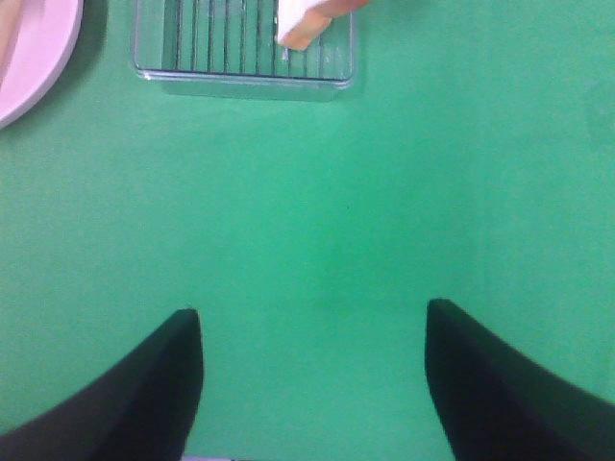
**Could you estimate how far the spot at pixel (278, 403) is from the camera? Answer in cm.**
31.3 cm, roughly.

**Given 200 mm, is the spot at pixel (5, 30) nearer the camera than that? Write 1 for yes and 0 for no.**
0

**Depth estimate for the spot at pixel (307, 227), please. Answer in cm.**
32.7 cm or so.

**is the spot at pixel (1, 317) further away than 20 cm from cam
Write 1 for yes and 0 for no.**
1

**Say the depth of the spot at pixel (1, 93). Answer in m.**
Roughly 0.310 m.

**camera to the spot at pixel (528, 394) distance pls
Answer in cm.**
I'd estimate 7.7 cm.

